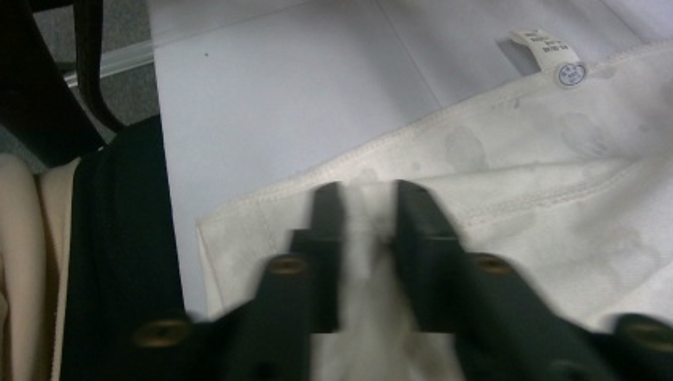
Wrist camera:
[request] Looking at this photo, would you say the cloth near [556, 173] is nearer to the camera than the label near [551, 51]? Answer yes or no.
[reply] Yes.
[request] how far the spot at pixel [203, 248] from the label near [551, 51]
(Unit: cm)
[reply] 15.7
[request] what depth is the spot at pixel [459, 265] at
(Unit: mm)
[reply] 69
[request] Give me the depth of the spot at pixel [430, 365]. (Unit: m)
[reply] 0.079
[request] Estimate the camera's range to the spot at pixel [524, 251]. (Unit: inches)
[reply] 4.2
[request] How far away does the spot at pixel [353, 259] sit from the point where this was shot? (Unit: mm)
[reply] 92
